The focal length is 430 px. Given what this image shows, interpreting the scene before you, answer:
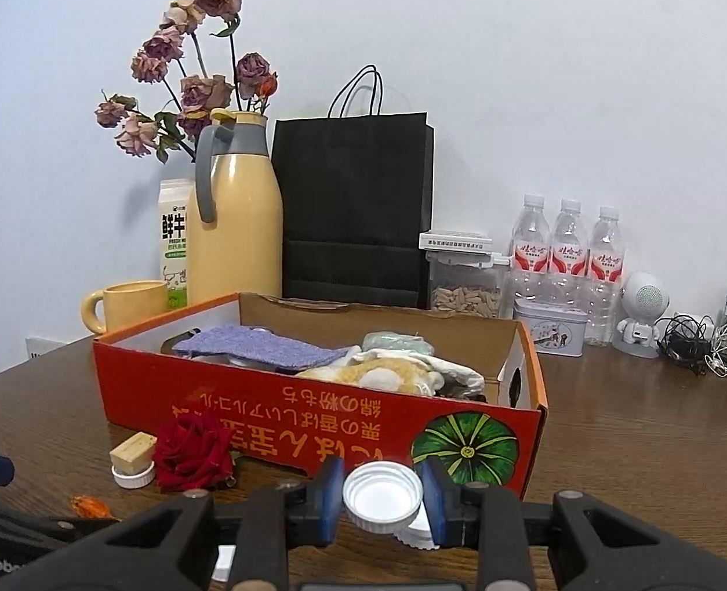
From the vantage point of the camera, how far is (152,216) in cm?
86.8

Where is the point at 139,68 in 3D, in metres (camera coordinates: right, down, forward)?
(-0.382, -0.407, 0.596)

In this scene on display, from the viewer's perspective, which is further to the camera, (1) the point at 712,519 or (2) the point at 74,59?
(2) the point at 74,59

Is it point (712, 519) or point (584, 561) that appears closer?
point (584, 561)

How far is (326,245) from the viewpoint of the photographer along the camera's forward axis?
2.139 feet

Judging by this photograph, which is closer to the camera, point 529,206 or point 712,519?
point 712,519

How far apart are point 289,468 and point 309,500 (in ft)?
0.588

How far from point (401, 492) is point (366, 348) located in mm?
258

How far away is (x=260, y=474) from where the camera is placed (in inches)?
9.93

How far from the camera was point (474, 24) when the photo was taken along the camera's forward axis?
639 millimetres

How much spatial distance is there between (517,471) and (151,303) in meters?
0.485

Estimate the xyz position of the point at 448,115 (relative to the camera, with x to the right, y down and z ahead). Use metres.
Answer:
(0.139, -0.310, 0.681)

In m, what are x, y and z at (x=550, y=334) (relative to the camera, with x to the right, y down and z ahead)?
(0.258, 0.049, 0.555)

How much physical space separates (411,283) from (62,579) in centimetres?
58.8

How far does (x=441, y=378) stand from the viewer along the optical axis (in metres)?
0.272

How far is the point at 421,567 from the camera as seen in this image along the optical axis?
0.582 feet

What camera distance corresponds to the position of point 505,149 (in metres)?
0.664

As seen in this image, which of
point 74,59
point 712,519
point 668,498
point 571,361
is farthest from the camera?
point 74,59

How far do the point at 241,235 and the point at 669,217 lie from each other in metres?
0.681

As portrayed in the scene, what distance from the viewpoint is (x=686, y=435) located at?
0.312m

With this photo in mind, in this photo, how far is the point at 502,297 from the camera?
0.589 meters

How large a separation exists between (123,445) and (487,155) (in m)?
0.656

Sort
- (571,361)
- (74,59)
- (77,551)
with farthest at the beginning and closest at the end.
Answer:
(74,59) → (571,361) → (77,551)
